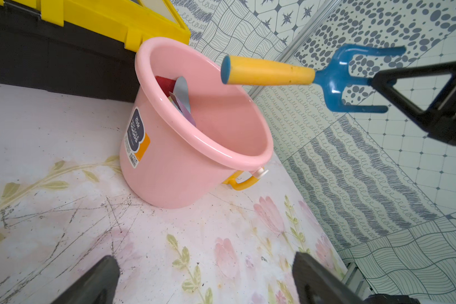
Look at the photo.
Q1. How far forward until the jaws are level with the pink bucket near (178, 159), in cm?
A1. 13.1 centimeters from the fingertips.

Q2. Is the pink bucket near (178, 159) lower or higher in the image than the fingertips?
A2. The pink bucket near (178, 159) is higher in the image.

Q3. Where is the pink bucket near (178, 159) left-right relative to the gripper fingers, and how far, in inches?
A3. Close to 1.2 inches left.

